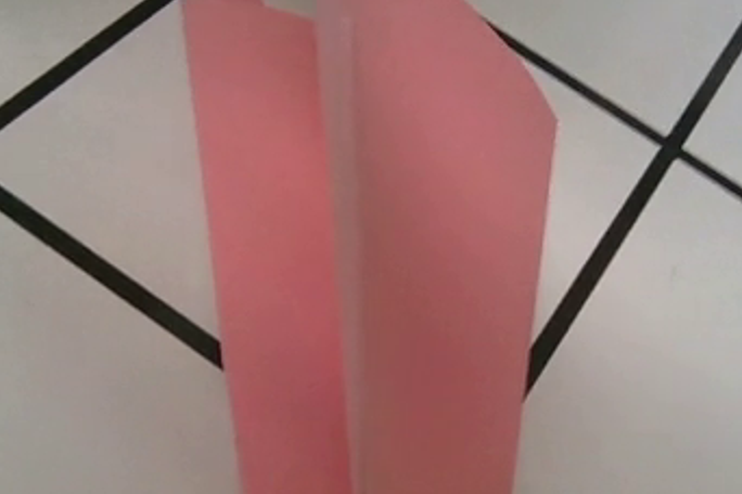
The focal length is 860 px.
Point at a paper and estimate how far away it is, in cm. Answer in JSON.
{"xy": [376, 243], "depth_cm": 15.2}
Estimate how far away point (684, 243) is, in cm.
17.0
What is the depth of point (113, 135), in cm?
15.2
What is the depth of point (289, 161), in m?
0.157
